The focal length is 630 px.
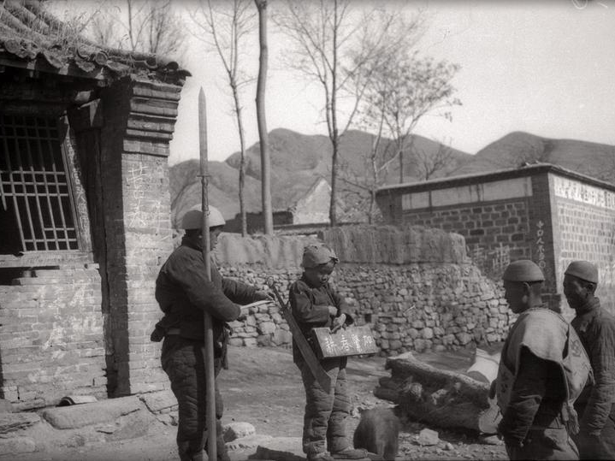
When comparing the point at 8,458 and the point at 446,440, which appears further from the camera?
the point at 446,440

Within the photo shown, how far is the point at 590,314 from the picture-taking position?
4.45m

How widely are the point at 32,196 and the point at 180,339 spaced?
3319 mm

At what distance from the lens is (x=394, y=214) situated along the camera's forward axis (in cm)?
2109

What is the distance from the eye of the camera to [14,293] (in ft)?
20.7

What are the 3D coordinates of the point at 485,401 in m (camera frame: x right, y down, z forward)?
(1.99, 1.91, 7.01)

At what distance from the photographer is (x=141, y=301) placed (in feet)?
22.5

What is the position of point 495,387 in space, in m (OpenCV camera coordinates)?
(1.08, 0.90, 3.59)

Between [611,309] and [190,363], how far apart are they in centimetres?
2012

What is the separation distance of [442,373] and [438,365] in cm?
575

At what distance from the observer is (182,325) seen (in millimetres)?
4516

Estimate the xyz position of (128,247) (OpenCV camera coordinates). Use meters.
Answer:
(-1.92, 0.18, 6.80)

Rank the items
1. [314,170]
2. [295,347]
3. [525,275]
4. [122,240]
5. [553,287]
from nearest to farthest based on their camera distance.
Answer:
[525,275]
[295,347]
[122,240]
[553,287]
[314,170]

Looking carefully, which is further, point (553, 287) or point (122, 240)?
point (553, 287)

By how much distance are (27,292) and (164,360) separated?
2575mm

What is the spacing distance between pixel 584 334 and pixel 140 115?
484 centimetres

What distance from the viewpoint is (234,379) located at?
10240 mm

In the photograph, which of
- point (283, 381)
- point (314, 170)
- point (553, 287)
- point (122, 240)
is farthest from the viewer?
point (314, 170)

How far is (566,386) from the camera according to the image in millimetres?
3175

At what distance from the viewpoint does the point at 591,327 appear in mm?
4381

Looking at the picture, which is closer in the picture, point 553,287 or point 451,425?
point 451,425

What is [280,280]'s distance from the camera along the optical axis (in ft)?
43.8

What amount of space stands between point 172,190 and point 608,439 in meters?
32.6
